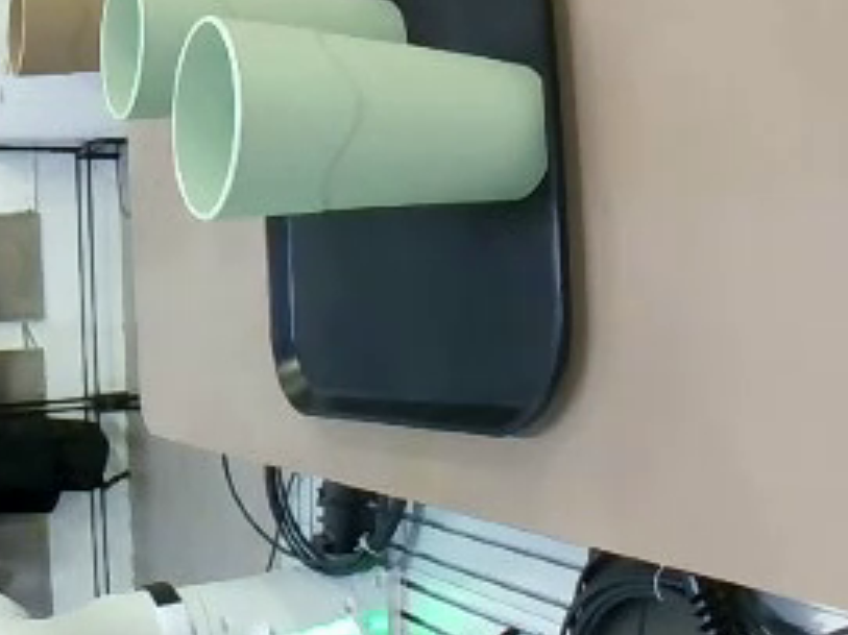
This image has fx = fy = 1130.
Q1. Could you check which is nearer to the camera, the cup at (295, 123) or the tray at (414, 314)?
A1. The cup

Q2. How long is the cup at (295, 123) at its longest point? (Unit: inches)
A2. Approx. 7 in

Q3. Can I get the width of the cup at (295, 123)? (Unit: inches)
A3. Approx. 3 in

